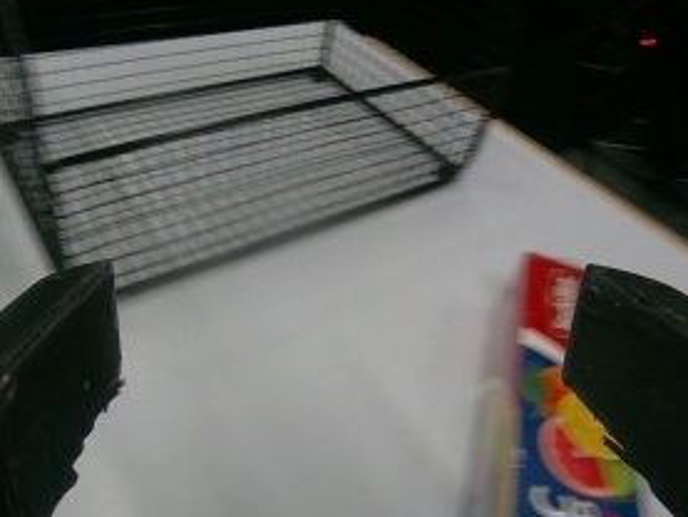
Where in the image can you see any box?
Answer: (547,490)
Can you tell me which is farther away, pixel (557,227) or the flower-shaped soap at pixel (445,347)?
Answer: flower-shaped soap not visible
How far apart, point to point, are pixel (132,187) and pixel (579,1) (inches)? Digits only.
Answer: 57.4
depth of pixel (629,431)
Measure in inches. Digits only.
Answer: 3.3
